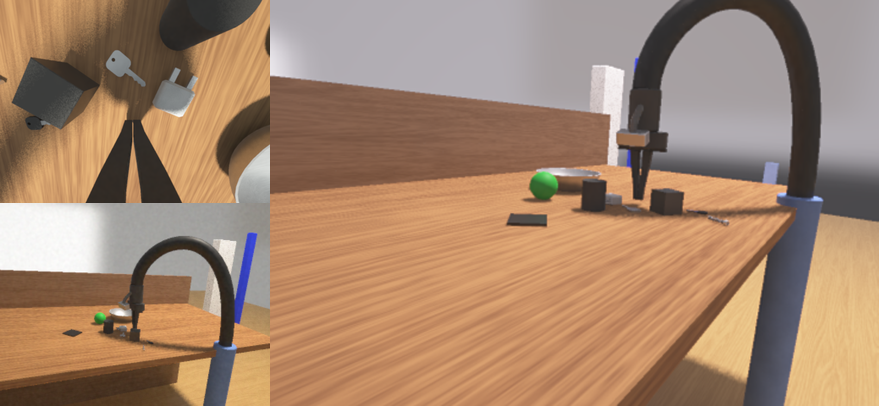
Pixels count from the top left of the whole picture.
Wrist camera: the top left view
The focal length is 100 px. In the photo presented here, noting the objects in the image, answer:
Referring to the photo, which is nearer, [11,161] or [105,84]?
[105,84]

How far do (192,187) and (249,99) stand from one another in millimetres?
165

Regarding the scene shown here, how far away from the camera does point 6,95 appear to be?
0.119 meters

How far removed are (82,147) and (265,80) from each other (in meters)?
0.254

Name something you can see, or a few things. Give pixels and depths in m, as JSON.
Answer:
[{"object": "key", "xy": [122, 66], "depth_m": 0.109}, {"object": "block", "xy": [54, 91], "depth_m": 0.077}, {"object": "cylinder", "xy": [201, 20], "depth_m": 0.056}, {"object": "charger", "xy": [174, 94], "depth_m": 0.105}]

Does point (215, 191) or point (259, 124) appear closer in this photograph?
point (259, 124)

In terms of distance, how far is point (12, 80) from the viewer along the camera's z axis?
0.114 meters

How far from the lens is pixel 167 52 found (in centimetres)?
11.0

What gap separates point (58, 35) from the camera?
0.337 ft

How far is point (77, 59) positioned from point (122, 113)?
80mm

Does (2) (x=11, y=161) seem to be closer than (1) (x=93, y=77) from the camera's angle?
No

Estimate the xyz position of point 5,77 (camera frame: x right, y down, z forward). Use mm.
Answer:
(-148, -27, 113)

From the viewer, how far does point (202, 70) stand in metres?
0.116

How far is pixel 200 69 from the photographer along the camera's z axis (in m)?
0.116

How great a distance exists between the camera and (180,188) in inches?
6.73

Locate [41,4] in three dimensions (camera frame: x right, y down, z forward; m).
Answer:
(-0.091, -0.094, 0.095)

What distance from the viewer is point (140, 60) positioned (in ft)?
0.366

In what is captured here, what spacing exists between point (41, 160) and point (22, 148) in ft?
0.099
